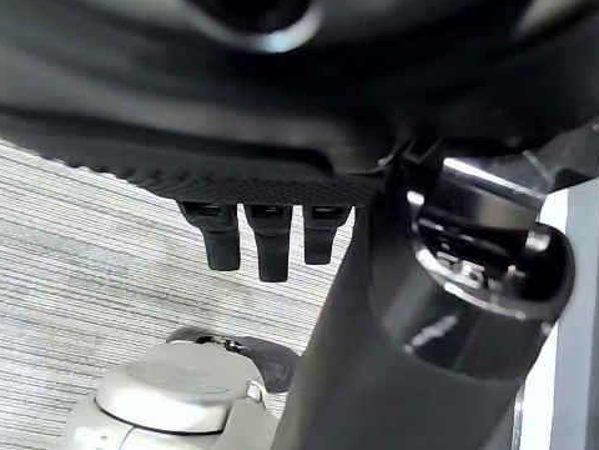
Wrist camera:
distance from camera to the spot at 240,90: 5.6 cm
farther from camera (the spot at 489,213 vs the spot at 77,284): the spot at 77,284
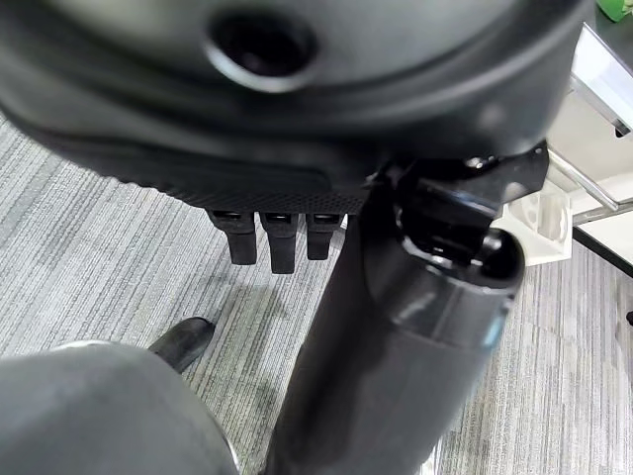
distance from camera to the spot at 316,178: 6.4 cm
